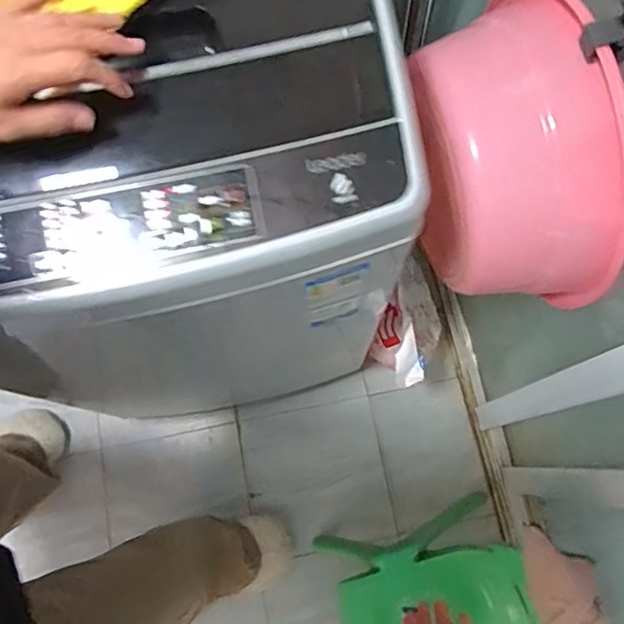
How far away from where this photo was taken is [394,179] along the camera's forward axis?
462 mm

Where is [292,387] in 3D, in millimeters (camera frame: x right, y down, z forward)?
(-40, 156, 1191)

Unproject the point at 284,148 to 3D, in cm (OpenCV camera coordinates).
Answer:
(-2.2, -13.3, 46.0)

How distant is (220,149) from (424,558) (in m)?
0.76

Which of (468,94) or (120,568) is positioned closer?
(468,94)

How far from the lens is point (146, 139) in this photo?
0.45 m

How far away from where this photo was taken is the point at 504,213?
1.995ft

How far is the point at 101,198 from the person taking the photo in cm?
45.5

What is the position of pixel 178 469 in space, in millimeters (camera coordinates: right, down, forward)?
(-276, 326, 1194)

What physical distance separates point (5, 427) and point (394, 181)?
3.618 feet

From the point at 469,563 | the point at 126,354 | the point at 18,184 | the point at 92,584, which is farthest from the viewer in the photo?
the point at 126,354

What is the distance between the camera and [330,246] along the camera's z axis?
47.6cm

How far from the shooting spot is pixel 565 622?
2.338ft

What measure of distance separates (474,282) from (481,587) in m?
0.47

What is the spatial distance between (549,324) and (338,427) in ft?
1.60

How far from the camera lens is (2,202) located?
1.481ft

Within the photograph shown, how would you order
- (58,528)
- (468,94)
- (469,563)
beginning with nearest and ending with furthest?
1. (468,94)
2. (469,563)
3. (58,528)

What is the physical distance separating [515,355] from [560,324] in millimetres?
113

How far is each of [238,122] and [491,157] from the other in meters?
0.29

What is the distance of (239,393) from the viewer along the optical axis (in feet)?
3.85

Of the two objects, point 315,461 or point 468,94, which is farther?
point 315,461

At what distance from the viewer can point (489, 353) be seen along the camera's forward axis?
1.22 metres

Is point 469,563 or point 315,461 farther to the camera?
point 315,461
